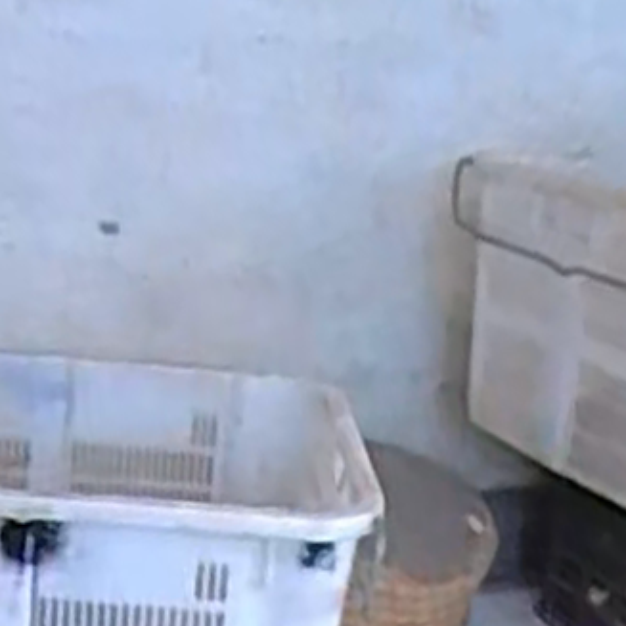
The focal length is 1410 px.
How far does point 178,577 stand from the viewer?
4.185 feet

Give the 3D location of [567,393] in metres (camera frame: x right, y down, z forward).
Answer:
(0.317, 0.101, 1.782)

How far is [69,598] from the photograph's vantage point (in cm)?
127.0

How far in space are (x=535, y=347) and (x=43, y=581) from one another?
2.590 ft

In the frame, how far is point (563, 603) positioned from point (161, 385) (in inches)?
27.06

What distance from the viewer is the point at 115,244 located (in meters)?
1.771

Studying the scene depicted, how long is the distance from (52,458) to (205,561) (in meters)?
0.476

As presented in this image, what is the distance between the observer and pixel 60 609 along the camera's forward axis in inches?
50.13

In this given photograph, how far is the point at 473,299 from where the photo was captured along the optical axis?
6.465 feet

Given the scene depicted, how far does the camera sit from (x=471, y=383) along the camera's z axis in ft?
6.553

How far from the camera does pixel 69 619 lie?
1278mm

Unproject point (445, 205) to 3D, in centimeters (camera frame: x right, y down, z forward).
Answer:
(18.4, -15.0, 199.8)

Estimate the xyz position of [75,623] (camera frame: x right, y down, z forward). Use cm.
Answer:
(-21.9, 28.7, 127.9)

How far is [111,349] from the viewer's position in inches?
70.24

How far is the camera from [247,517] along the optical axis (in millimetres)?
1276

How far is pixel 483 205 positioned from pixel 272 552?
73.9cm
